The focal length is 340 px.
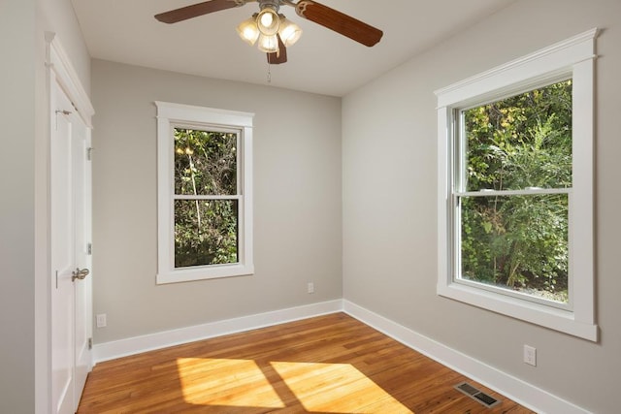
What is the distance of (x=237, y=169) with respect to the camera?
378cm

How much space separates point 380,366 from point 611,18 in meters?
2.81

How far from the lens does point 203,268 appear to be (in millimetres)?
3564

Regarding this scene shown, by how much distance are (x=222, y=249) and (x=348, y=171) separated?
1800 millimetres

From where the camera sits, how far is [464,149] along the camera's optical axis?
2.86 meters

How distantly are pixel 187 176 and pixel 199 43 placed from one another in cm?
133

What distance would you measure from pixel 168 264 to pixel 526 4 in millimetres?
3640

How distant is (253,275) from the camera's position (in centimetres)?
378

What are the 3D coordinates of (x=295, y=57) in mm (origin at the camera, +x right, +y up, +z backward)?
(-141, 1397, -3135)

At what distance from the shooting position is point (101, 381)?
266 centimetres

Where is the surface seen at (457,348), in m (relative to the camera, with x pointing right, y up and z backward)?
(1.22, -1.18, -2.78)

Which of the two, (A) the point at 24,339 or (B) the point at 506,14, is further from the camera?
(B) the point at 506,14

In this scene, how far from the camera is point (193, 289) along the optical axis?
3.47m

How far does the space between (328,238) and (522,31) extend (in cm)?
282

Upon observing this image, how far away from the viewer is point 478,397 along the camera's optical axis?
2.36 m

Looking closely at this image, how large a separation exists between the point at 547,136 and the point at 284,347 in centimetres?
279

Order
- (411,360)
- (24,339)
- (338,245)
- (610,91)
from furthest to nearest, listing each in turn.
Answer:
(338,245) > (411,360) > (610,91) > (24,339)

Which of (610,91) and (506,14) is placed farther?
(506,14)

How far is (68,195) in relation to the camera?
2.07 meters

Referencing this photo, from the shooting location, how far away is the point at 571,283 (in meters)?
2.09

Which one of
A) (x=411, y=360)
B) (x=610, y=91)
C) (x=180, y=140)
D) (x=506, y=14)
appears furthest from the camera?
(x=180, y=140)

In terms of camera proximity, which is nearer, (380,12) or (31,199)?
(31,199)

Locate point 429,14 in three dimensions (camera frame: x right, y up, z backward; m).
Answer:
(0.86, 1.40, -2.44)
